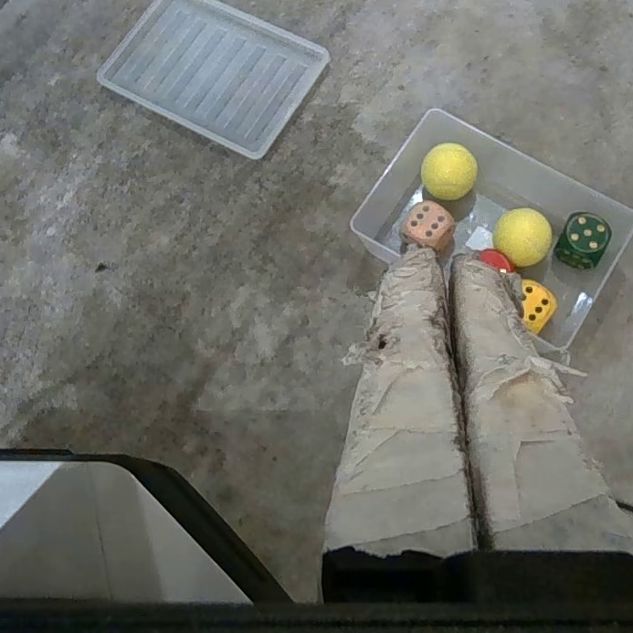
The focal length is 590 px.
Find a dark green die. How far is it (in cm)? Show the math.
Location: (585, 238)
Edges: (572, 266), (594, 215)
Span in the image = sqrt((594 - 572)**2 + (266 - 215)**2) = 56 px
Physical span ~ 5.9 cm
Distance from the camera = focal length * physical span / span in the image = 590 * 5.9 / 56 = 62.2 cm
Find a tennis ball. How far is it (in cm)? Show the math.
Location: (450, 163)
Edges: (449, 142), (449, 200)
Span in the image = 200 - 142 = 58 px
Physical span ~ 6.4 cm
Distance from the camera = focal length * physical span / span in the image = 590 * 6.4 / 58 = 65.1 cm
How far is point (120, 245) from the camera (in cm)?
71.2
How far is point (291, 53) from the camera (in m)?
0.772
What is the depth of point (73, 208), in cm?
72.9
